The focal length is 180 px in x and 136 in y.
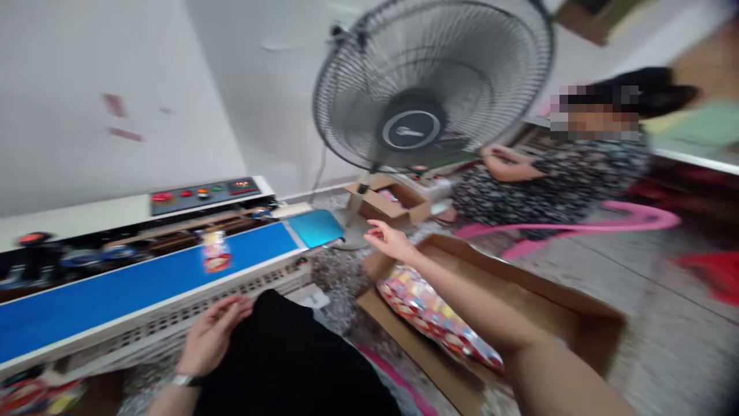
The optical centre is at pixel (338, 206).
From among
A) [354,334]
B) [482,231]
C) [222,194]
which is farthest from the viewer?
[482,231]

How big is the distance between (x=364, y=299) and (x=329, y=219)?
337 mm

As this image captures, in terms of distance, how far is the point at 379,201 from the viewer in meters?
0.883

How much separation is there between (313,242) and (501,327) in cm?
41.2

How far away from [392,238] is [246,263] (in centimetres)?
36.7

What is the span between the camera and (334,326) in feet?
2.376

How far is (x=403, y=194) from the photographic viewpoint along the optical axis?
1083 millimetres

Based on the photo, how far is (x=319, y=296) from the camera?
2.424 feet

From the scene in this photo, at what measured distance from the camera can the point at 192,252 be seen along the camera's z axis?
1.540 feet

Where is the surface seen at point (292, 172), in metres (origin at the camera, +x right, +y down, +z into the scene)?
(-0.229, -0.225, 0.909)

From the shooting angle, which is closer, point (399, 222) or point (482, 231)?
point (399, 222)

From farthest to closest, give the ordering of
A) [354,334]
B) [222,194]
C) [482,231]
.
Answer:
[482,231] > [354,334] > [222,194]

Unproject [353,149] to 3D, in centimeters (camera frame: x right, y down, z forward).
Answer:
(4.4, -22.7, 54.4)

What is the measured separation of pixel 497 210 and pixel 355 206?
2.425 feet

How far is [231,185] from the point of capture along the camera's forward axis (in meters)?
0.537

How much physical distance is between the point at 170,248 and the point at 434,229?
1310 mm

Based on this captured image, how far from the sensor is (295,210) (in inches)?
23.28

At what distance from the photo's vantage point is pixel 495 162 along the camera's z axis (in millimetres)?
957

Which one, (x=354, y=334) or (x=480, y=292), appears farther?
(x=354, y=334)

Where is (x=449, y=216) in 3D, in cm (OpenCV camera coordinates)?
(70.5, 8.1, 115.3)

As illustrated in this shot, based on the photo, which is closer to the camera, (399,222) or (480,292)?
(480,292)

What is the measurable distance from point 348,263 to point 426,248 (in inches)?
16.45

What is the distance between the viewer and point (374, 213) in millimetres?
870
